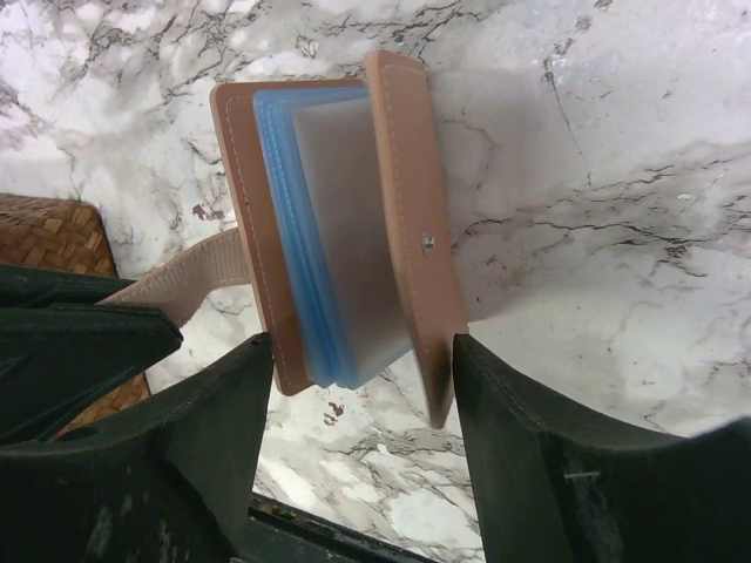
the card holder at [332, 161] fingertip range (mm): 58
left or right from the gripper to the brown woven tray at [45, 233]: left
